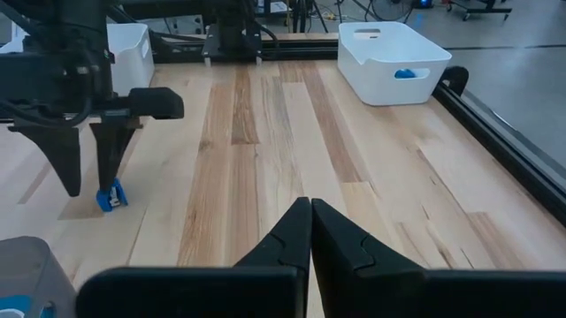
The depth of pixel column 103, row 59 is 27.0 centimeters.
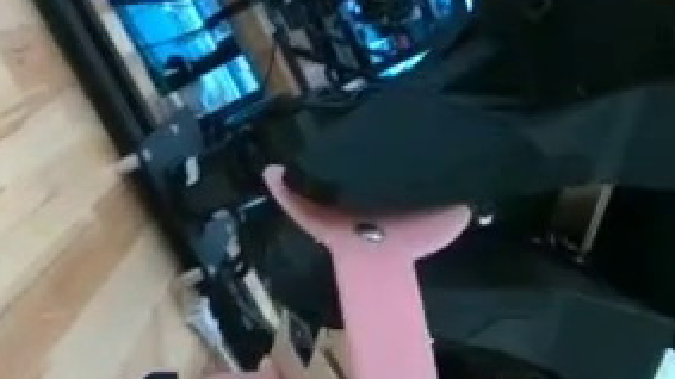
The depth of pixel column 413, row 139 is 12.4 centimeters.
